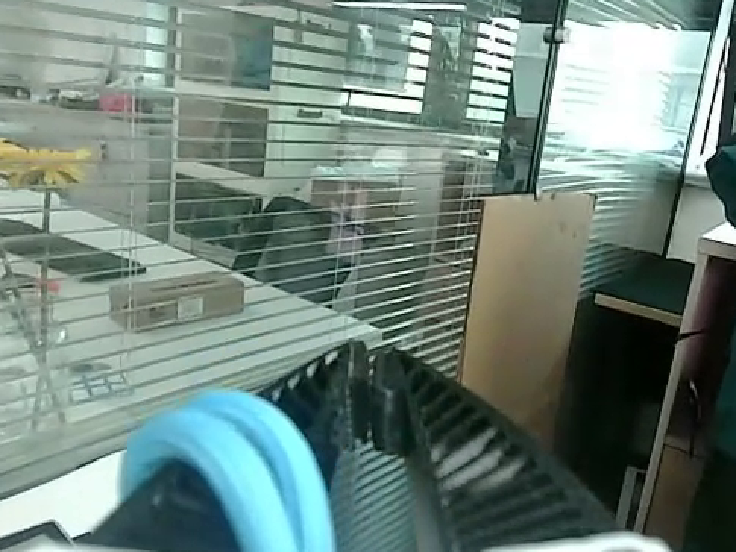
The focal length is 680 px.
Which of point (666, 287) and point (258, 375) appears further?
point (666, 287)

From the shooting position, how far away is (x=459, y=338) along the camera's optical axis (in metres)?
1.143

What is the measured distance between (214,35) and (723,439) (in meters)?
0.757

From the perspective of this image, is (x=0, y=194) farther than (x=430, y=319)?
No

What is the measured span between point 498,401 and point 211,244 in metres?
0.698

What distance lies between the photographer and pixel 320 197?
0.859 metres

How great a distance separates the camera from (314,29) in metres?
0.774

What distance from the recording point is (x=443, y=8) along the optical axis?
0.912 meters

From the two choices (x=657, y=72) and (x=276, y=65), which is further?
(x=657, y=72)

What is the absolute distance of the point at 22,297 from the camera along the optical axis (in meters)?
0.639

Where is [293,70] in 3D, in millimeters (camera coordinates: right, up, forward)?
(-83, 232, 771)

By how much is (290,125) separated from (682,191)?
1311mm

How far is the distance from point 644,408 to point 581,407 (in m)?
0.171

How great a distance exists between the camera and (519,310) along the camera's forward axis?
48.80 inches

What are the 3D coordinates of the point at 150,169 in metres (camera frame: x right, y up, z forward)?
(-0.213, 0.106, 0.687)

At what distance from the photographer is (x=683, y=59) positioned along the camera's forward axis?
1.521 metres

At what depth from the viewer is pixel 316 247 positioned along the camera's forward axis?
87.8cm

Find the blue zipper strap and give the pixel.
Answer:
(251, 463)
